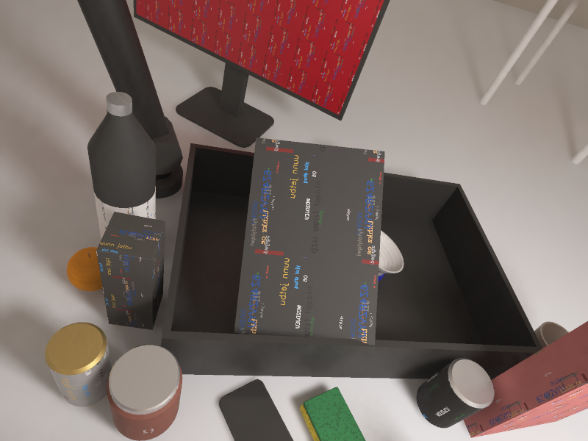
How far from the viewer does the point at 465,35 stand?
2.03 m

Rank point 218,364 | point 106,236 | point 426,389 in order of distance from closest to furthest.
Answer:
1. point 106,236
2. point 218,364
3. point 426,389

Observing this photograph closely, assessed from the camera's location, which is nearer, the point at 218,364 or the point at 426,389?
the point at 218,364

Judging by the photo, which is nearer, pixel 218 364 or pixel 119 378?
pixel 119 378

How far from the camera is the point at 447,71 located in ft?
5.44

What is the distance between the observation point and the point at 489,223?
104.9cm

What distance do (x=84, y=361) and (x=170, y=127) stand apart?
45.9cm

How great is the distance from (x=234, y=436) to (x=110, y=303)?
0.850 feet

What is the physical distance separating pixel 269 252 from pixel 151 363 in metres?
0.21

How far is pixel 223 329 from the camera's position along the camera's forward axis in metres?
0.67

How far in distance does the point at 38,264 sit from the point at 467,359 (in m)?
0.71

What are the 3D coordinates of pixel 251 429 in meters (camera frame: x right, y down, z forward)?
(-0.060, 0.298, 0.573)

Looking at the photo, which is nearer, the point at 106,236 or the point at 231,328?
the point at 106,236

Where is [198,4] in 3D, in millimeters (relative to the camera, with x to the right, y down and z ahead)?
(-215, -484, 899)

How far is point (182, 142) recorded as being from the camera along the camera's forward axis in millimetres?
954

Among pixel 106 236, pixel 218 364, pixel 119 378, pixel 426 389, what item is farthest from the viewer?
pixel 426 389

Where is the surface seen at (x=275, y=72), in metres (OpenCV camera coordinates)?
(-0.043, -0.338, 0.918)

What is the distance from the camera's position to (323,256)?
1.973 ft

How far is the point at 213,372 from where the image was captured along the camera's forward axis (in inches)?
23.99

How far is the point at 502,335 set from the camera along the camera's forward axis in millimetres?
734

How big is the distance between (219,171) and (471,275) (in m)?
0.56

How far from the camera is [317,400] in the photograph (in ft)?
1.98

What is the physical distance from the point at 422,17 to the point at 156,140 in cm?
184.1
